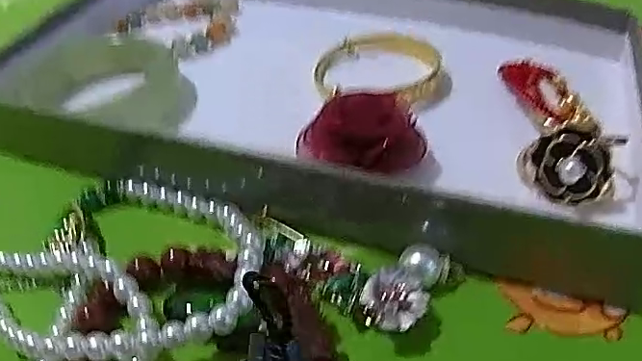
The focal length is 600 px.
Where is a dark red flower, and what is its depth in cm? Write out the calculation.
Location: (369, 132)
Edges: (313, 118), (425, 142)
Apparent size = sqrt((425 - 313)^2 + (142 - 118)^2) = 115 px
Actual size: about 4.2 cm
Depth = focal length * actual size / apparent size = 600 * 4.2 / 115 = 21.9 cm
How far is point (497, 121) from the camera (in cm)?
23.8
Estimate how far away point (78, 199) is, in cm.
21.6
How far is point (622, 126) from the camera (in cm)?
23.0
